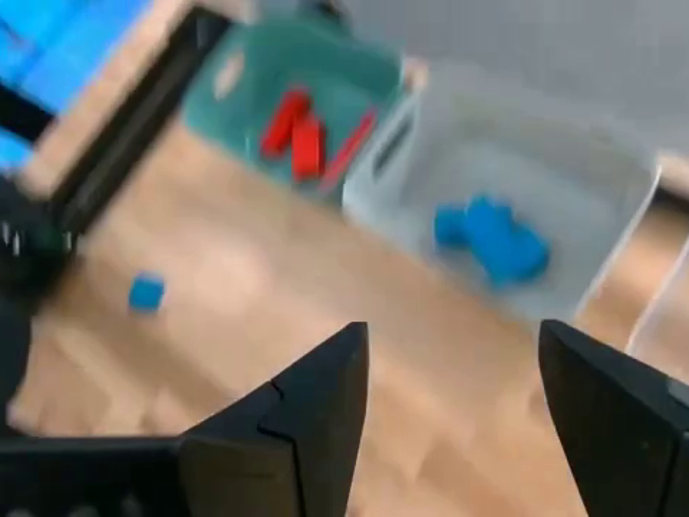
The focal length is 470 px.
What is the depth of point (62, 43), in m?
1.668
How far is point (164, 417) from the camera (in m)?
0.443
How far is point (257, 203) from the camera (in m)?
0.495
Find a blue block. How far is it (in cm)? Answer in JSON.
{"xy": [145, 293], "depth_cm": 48.9}
